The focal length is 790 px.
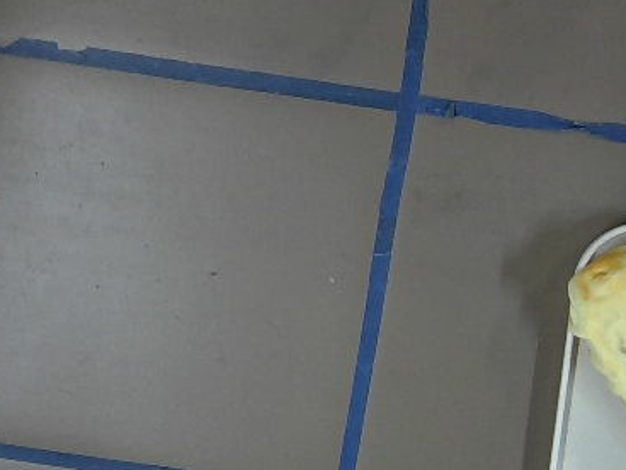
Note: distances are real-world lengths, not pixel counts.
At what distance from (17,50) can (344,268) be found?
0.696 feet

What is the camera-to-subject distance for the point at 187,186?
0.441m

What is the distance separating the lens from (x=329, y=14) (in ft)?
1.373

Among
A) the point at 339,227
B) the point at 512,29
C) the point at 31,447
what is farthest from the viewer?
the point at 31,447

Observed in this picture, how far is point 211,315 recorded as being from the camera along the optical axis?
0.456 m

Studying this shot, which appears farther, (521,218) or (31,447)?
(31,447)

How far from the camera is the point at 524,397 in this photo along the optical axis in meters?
0.457

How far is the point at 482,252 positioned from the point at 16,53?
0.276m

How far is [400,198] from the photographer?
43.7 cm

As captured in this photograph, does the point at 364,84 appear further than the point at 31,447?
No

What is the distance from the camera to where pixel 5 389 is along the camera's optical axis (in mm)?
471

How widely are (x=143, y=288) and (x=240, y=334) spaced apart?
6.1 cm

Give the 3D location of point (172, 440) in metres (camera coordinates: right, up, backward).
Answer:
(-0.084, -0.123, -0.473)

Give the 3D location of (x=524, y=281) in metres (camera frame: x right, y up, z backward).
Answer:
(0.120, -0.026, -0.443)

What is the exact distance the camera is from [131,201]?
44.4 cm

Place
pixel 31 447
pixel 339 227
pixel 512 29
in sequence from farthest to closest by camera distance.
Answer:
pixel 31 447 → pixel 339 227 → pixel 512 29

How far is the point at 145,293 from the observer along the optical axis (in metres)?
0.455

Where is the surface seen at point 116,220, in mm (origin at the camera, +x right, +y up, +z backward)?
(-110, 8, -447)

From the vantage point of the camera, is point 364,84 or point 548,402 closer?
point 364,84

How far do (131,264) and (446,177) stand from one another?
184 mm

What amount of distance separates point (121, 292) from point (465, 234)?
7.80 inches

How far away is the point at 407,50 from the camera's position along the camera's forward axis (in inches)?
16.53

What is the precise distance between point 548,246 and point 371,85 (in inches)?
5.22
